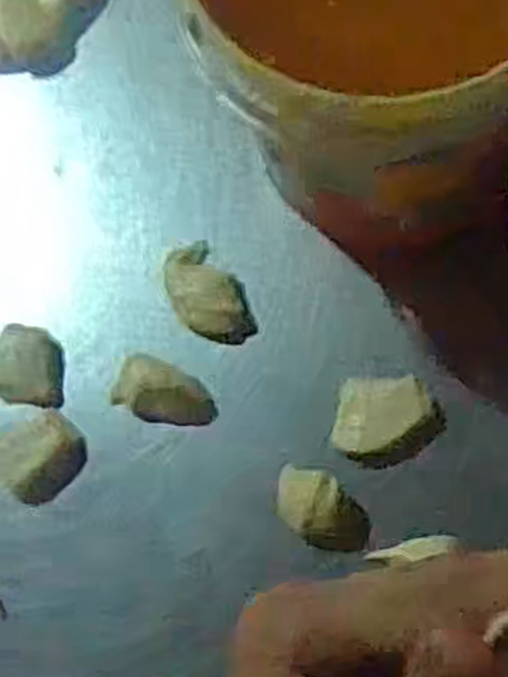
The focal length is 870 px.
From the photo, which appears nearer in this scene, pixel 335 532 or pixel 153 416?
pixel 335 532

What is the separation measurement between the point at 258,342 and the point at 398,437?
4.51 inches

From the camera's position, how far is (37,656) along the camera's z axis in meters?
0.55

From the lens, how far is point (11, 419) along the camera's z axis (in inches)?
23.38

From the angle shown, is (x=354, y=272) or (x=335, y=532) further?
(x=354, y=272)

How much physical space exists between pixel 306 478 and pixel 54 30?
37.3 centimetres

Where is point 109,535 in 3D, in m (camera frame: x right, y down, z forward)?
(-0.094, 0.128, 0.568)

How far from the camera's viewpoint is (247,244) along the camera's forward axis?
616 mm

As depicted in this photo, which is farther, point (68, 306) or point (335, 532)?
point (68, 306)

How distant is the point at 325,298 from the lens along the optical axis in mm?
592

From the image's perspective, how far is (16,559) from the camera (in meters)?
0.56

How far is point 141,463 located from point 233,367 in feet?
0.28

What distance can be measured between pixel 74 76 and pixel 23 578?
1.143ft

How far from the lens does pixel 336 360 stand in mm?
580

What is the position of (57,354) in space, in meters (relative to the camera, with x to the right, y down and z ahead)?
(-0.127, 0.015, 0.603)

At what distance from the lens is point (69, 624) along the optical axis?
1.821 ft

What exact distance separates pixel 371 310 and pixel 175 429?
5.89 inches

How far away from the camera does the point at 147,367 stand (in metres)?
0.58

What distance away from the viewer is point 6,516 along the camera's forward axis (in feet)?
1.88

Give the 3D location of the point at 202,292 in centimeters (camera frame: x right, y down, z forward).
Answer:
(-3.2, -2.6, 59.7)
